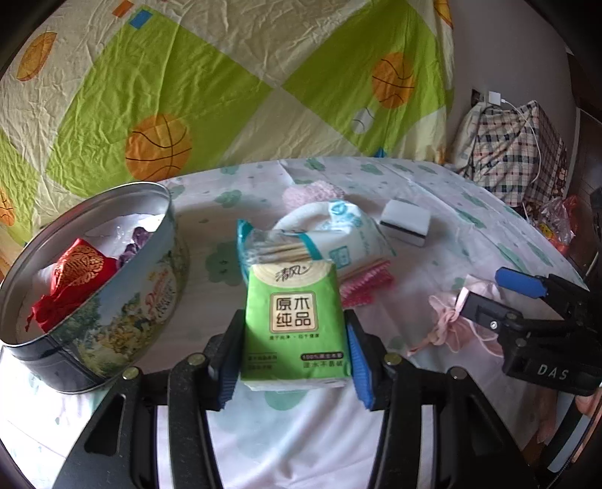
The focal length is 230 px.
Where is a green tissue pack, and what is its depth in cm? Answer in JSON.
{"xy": [295, 335], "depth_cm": 9.9}
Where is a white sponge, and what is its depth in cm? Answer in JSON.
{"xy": [404, 221], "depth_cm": 23.4}
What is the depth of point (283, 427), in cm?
10.6
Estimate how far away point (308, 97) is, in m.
0.403
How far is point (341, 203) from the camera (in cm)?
17.1
